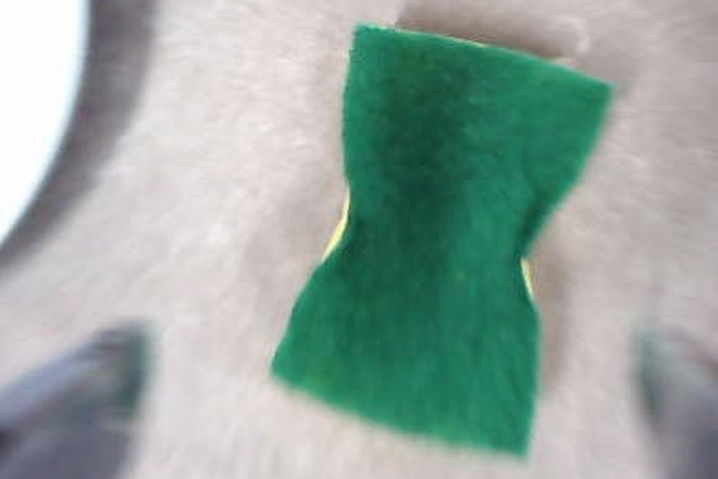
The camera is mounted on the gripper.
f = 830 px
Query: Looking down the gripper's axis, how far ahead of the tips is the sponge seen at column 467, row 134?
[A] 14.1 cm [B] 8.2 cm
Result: B
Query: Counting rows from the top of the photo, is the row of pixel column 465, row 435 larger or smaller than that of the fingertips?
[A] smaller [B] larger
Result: B
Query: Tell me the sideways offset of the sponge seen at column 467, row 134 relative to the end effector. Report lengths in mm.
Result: right: 19 mm
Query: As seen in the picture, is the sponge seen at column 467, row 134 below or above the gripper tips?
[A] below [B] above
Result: B
